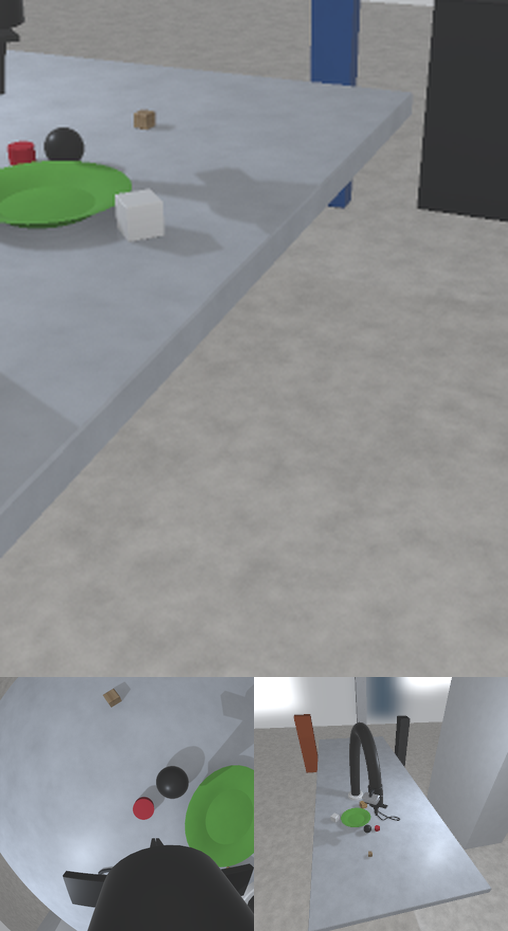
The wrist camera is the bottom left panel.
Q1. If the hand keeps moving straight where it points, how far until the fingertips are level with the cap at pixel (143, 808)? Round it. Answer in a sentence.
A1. To be level with the cap at pixel (143, 808), the gripper must still advance 6cm.

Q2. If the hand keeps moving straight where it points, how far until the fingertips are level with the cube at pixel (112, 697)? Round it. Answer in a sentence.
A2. To be level with the cube at pixel (112, 697), the gripper must still advance 6cm.

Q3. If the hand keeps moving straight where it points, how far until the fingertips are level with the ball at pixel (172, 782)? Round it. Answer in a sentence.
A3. To be level with the ball at pixel (172, 782), the gripper must still advance 3cm.

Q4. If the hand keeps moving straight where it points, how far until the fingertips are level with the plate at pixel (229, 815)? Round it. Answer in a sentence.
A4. To be level with the plate at pixel (229, 815), the gripper must still advance 7cm.

